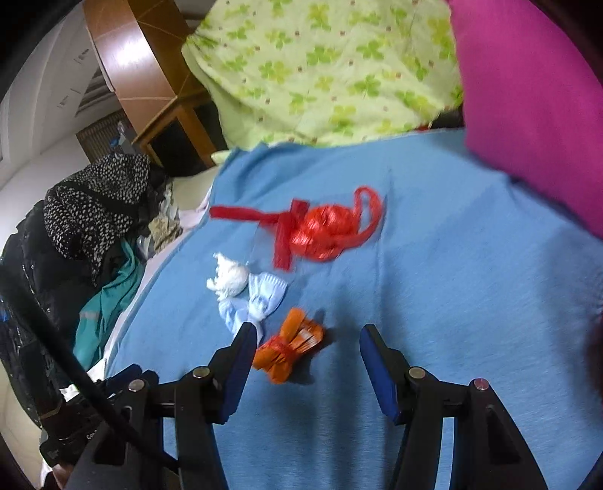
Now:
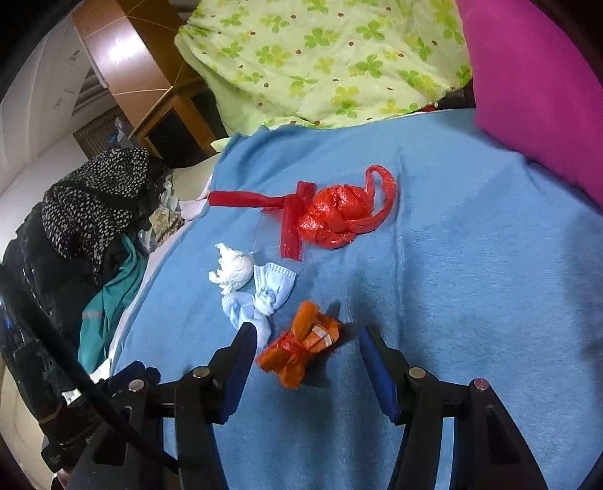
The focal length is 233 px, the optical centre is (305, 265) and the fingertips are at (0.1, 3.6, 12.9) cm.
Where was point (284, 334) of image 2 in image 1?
[273, 337]
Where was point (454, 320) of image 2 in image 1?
[428, 328]
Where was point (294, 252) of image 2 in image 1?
[286, 264]
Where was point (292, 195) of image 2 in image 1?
[286, 212]
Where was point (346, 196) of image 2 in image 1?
[335, 215]
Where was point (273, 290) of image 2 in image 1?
[266, 298]
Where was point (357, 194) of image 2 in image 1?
[345, 213]
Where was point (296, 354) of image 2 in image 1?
[283, 354]
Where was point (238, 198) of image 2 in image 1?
[236, 211]
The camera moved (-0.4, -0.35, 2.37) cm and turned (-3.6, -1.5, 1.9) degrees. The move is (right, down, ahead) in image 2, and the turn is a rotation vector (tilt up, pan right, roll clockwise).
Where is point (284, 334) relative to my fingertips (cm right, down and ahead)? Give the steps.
Match in image 1: (273, 337)
Lens distortion: small
Corrected for the turn = (273, 337) rotated by (3.6, 1.5, -1.9) degrees = (282, 322)
Disparity in y = 322 - 334 = -12 px
Pixels from centre = 322 - 265 = 57 px
Depth = (focal length · move down - pixels from centre · move ahead) / disparity = (233 · (-0.35) - 57 · 2.37) / (-12) = (-81.55 - 135.09) / (-12) = -216.64 / (-12) = 18.1 cm
Right of the camera ≈ -1.7 cm
Down from the camera ≈ 5.5 cm
Offset = (right, down, depth) - fingertips = (-1.7, 5.5, 18.1) - (0.1, 3.6, 12.9) = (-1.8, 1.9, 5.2) cm
Between the fingers? no
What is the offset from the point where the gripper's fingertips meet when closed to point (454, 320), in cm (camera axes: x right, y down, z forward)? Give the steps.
Match in image 1: (428, 328)
Lens distortion: too large to triangulate
Estimated depth ≈ 14.3 cm
Right of the camera ≈ 11.1 cm
Down from the camera ≈ 4.1 cm
Offset = (right, down, depth) - fingertips = (11.1, 4.1, 14.3) - (0.1, 3.6, 12.9) = (11.0, 0.5, 1.4) cm
Between the fingers? no
